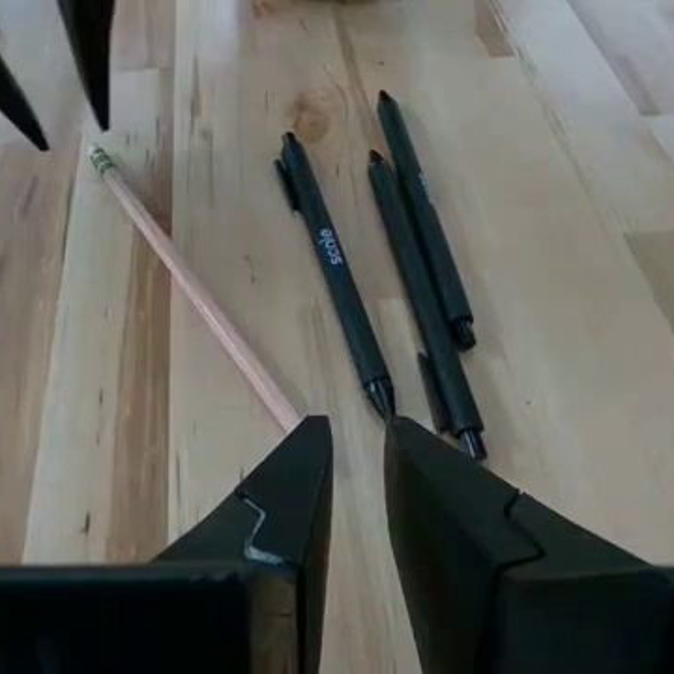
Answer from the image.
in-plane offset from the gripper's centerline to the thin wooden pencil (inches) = left: 3 and up: 1
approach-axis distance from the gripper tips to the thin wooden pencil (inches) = 6
